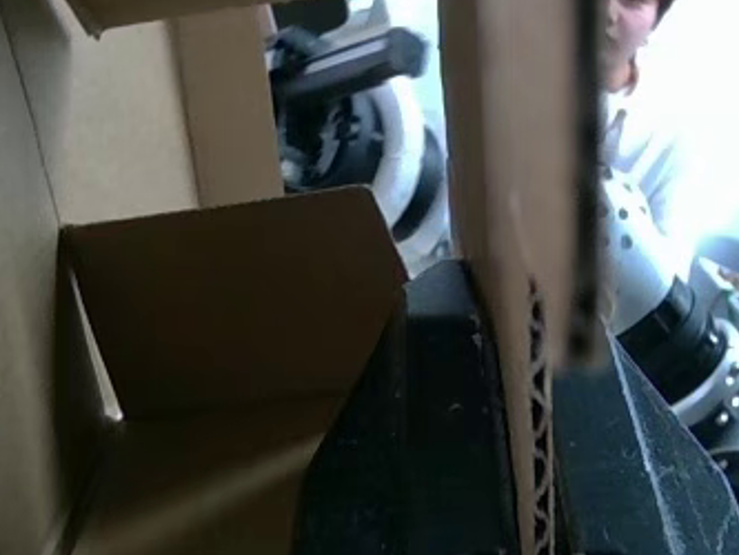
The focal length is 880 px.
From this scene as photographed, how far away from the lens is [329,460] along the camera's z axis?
0.07m

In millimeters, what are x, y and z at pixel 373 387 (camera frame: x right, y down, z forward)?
(0, 9, 76)

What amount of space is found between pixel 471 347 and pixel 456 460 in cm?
1.2

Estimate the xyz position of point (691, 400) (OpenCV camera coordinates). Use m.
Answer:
(0.131, 0.050, 0.357)

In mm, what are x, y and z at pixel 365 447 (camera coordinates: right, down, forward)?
(0, 13, 71)

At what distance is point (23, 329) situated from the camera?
13.8cm

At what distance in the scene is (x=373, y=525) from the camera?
0.213 feet

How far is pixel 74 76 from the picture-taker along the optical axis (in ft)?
0.59

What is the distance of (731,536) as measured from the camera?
6.6 cm

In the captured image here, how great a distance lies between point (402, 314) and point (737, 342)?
32.5 centimetres

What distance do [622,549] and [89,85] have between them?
0.528 feet

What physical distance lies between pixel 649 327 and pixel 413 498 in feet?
1.00

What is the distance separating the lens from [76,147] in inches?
6.90

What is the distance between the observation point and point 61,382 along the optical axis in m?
0.15

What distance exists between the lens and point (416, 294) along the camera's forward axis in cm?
8.4

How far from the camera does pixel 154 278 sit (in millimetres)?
161
